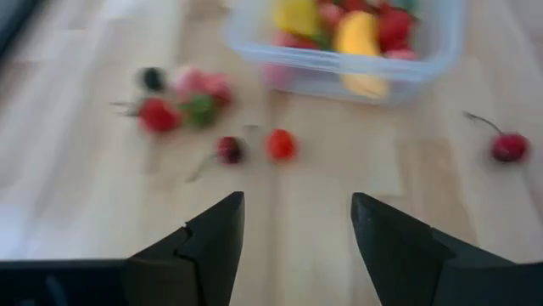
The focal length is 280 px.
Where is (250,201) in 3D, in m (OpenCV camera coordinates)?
(-0.019, 0.037, 0.221)

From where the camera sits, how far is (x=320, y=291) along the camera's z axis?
0.19 metres

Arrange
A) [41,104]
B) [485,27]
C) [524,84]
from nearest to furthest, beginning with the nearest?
[524,84] < [485,27] < [41,104]

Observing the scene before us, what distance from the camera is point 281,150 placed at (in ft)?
0.72

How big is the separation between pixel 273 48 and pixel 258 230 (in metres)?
0.14

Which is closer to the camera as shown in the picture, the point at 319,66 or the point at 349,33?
the point at 319,66

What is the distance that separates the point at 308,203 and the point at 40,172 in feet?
0.84

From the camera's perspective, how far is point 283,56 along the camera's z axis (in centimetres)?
20.3

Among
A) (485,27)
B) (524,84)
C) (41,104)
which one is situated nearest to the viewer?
(524,84)

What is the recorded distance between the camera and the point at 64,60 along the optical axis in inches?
13.03

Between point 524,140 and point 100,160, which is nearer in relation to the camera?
point 524,140

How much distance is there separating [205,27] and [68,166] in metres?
0.21

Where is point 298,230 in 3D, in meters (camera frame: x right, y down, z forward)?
(0.018, 0.056, 0.206)

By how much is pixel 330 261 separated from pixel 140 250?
0.481 feet

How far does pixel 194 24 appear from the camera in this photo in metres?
0.33

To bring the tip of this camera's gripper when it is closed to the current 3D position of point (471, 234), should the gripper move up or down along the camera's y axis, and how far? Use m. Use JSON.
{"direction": "down", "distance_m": 0.036}

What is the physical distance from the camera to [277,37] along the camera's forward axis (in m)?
0.26

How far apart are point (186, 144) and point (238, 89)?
0.246 feet

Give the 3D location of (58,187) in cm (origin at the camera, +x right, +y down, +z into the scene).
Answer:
(-19.8, 3.0, 25.1)

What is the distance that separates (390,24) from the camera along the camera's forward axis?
246 millimetres

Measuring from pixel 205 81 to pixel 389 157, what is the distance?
17.6 cm

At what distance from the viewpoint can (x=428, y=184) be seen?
0.684ft

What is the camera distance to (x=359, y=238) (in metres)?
0.10

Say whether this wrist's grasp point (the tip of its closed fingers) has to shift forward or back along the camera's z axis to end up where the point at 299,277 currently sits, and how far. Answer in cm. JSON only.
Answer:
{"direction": "forward", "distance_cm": 8.2}

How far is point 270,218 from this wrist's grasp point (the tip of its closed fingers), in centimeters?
10.8

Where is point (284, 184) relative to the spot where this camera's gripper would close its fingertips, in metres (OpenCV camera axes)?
(-0.001, 0.004, 0.114)

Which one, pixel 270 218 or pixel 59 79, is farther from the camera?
pixel 59 79
